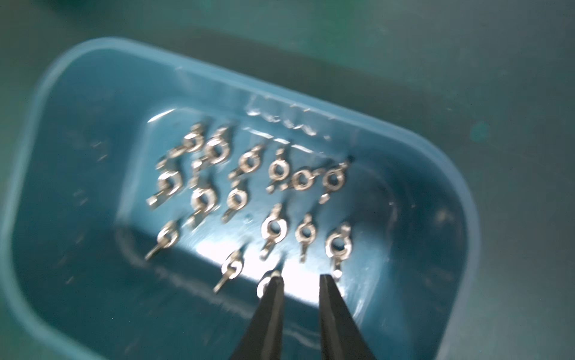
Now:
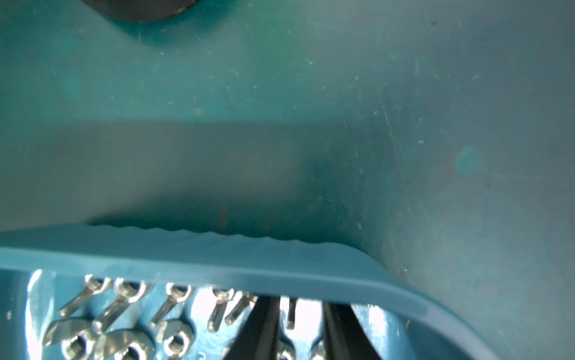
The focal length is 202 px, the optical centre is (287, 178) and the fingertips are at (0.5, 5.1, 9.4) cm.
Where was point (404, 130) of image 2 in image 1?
[438, 98]
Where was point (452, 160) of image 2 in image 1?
[468, 128]
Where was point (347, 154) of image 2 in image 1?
[391, 105]
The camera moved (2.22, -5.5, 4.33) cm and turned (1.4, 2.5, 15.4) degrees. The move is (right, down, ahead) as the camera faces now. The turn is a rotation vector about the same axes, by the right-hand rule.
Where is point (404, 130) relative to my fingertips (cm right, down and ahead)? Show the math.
In image 1: (438, 98)
Lens distortion: small
Corrected for the turn = (438, 98) rotated by (-1.4, -2.5, -15.4) degrees = (399, 71)
Parallax in y = 71 − 130 = -59 px
Pixels from centre = 71 − 178 = -107 px
Depth = (focal length × move down − pixels from centre × move ahead) ÷ parallax = (202 × (-5.5) − (-107) × 4.33) ÷ (-59) = (-1111 − (-463.31)) ÷ (-59) = -647.69 ÷ (-59) = 11.0 cm
Right of the camera ≈ 6.4 cm
Down from the camera ≈ -2.4 cm
From the fingertips = (right, down, depth) − fingertips = (6.4, -2.4, 11.0) − (0.5, 5.1, 9.4) = (5.9, -7.5, 1.6) cm
Between the fingers? no
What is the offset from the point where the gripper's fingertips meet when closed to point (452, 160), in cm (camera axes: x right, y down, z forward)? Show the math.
In image 1: (468, 128)
Lens distortion: small
Corrected for the turn = (468, 128) rotated by (-1.4, -2.5, -15.4) degrees = (433, 92)
Parallax in y = 92 − 160 = -68 px
Pixels from centre = 92 − 178 = -86 px
Depth = (focal length × move down − pixels from centre × move ahead) ÷ parallax = (202 × (-5.5) − (-86) × 4.33) ÷ (-68) = (-1111 − (-372.38)) ÷ (-68) = -738.62 ÷ (-68) = 10.9 cm
Right of the camera = (x − centre x) × depth ÷ focal length = (452 − 287) × 10.9 ÷ 202 = 8.9 cm
Down from the camera = (y − centre y) × depth ÷ focal length = (160 − 178) × 10.9 ÷ 202 = -1.0 cm
From the fingertips = (right, down, depth) − fingertips = (8.9, -1.0, 10.9) − (0.5, 5.1, 9.4) = (8.4, -6.1, 1.5) cm
Between the fingers? no
